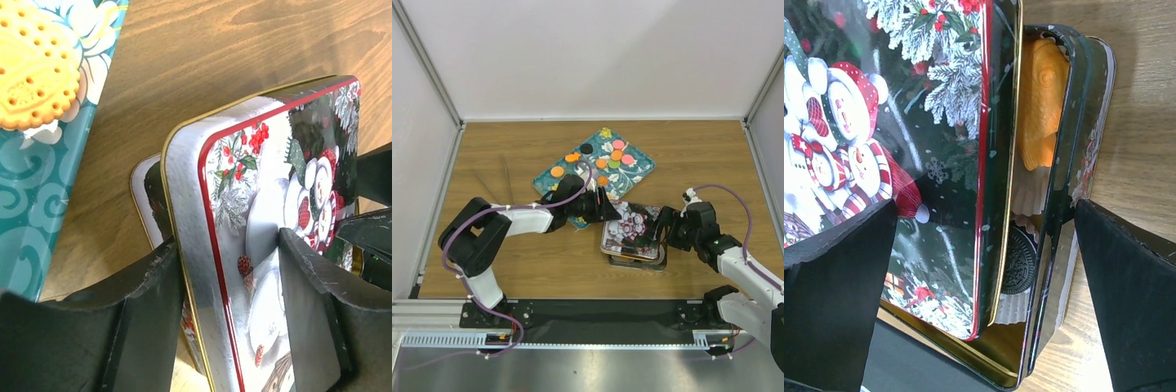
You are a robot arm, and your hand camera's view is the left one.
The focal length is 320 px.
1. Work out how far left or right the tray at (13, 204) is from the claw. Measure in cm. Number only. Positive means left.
9.0
